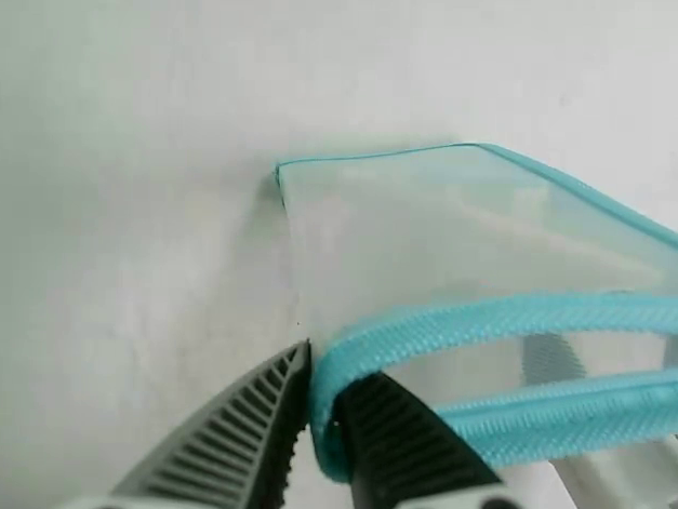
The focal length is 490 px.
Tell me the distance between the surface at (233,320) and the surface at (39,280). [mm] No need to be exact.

103mm

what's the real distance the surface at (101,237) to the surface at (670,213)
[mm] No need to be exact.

I get 318mm.

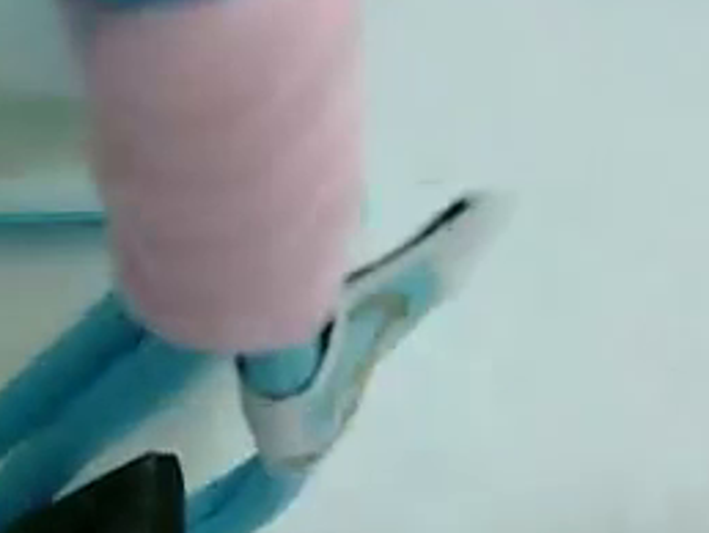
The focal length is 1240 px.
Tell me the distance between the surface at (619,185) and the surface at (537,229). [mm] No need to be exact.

16mm

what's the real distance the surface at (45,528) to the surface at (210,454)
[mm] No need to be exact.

I get 83mm.

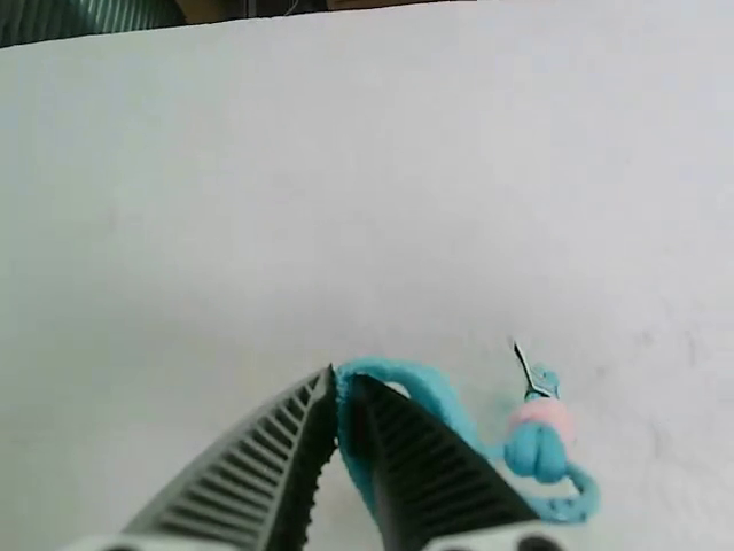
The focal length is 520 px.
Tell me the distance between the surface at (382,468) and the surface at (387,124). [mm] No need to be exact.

218mm

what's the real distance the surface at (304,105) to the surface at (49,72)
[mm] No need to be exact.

I get 136mm.

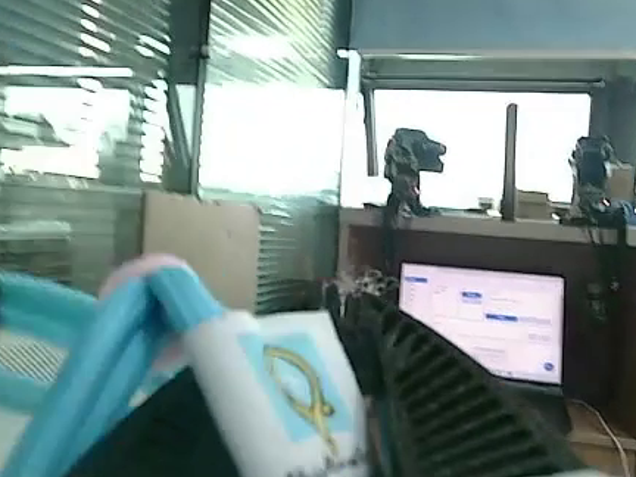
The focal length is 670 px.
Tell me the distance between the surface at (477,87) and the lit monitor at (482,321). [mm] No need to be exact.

1035mm

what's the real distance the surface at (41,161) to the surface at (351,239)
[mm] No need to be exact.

I get 516mm.

